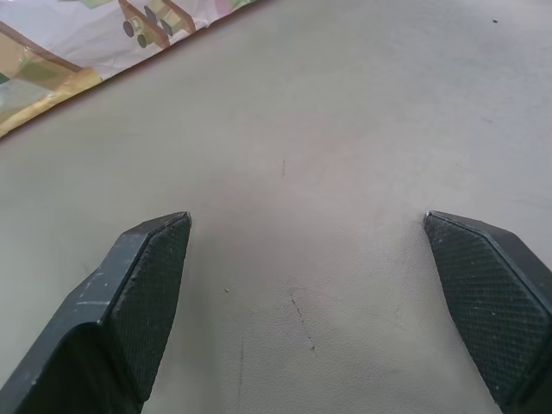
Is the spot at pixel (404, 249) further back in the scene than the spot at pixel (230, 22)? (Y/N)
N
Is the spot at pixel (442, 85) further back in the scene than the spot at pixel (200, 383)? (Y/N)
Y
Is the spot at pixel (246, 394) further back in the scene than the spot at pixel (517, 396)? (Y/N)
Y
